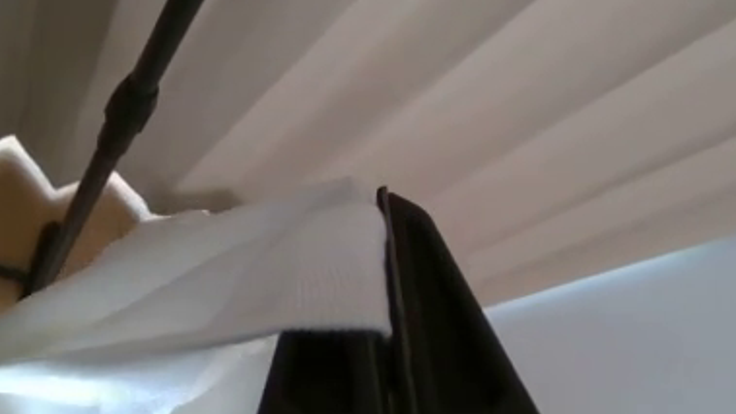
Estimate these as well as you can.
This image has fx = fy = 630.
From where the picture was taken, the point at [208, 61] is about 91.9 centimetres away.
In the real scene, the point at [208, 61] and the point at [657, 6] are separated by 57.9 centimetres, point to point.
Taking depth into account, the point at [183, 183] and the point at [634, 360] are 89.2 centimetres apart.
